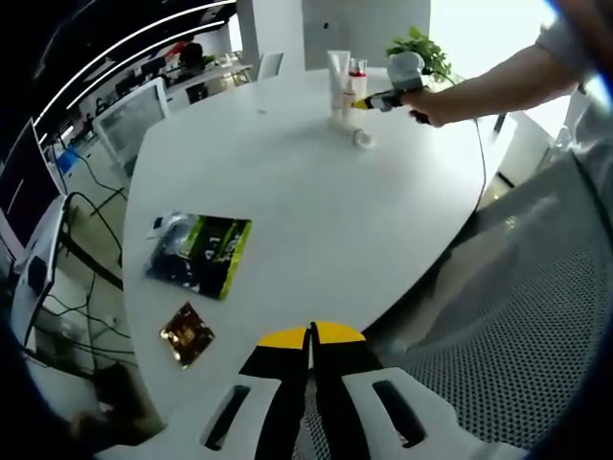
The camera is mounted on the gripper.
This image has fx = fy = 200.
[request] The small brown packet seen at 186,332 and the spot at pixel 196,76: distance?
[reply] 3.866 meters
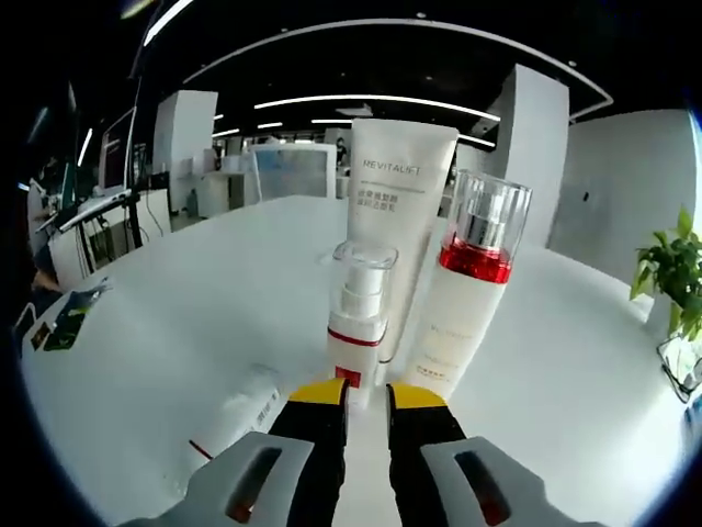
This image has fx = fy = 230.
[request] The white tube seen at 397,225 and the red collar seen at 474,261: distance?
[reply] 0.042 meters
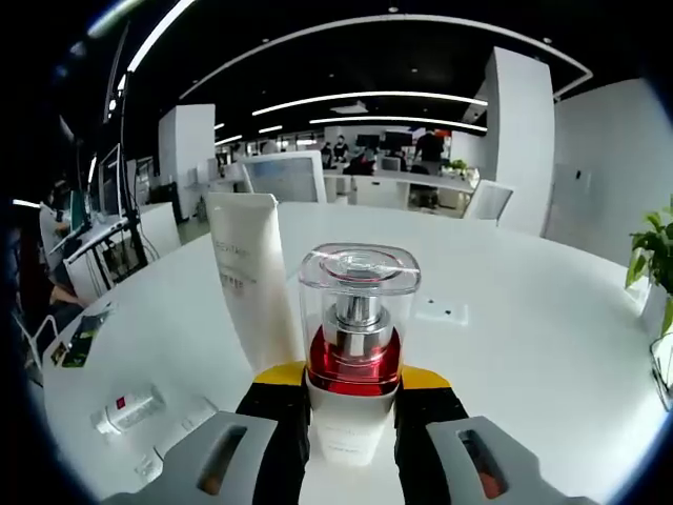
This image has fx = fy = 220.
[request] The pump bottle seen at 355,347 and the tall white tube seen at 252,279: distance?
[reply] 0.053 meters
